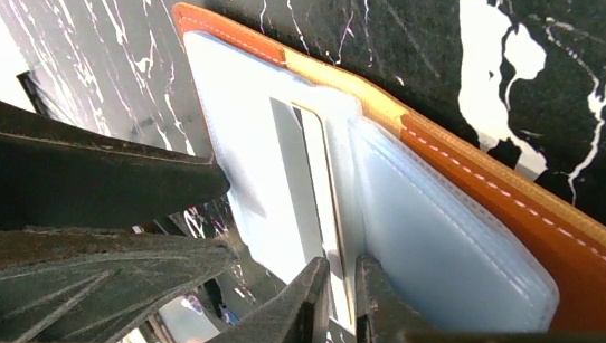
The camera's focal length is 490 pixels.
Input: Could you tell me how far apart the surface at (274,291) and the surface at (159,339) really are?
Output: 28.9 inches
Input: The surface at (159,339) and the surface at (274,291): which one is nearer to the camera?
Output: The surface at (274,291)
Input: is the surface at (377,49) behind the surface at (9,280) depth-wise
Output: No
